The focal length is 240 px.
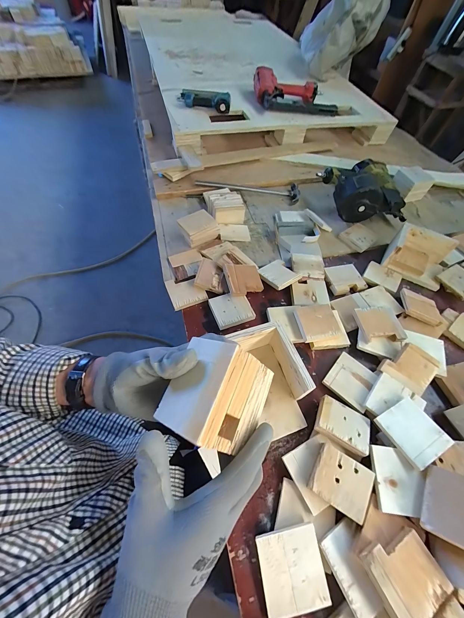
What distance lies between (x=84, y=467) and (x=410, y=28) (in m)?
2.979

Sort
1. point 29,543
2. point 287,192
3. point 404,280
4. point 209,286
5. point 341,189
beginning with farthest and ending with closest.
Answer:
point 287,192
point 341,189
point 404,280
point 209,286
point 29,543

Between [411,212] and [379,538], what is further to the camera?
[411,212]

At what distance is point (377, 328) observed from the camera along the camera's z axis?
53.6 centimetres

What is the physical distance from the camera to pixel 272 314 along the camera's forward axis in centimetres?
57.6

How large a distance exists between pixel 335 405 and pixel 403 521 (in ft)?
0.588

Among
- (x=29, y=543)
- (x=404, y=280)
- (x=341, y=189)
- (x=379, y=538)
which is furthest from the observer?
(x=341, y=189)

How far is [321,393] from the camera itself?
49.5 cm

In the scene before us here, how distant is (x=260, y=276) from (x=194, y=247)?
0.213 meters

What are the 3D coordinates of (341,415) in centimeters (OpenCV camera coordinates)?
(20.3, 19.7, 44.6)

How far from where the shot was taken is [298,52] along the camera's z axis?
123.1cm

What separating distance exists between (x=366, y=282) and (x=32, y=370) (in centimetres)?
71.0

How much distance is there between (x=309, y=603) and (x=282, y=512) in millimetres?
100

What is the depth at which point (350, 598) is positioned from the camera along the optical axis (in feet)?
1.072

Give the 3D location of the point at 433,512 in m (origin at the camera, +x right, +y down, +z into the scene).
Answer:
(0.294, 0.297, 0.351)

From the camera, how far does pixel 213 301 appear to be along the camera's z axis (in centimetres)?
58.4

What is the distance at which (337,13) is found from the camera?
1088 mm

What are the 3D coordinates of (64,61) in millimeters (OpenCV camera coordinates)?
(-1097, -1621, 1578)

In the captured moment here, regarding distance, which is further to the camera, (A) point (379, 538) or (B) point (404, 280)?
(B) point (404, 280)

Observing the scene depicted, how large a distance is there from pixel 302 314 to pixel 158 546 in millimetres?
474

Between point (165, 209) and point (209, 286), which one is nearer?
point (209, 286)

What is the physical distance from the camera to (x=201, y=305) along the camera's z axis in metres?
0.596

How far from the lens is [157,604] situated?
0.556ft
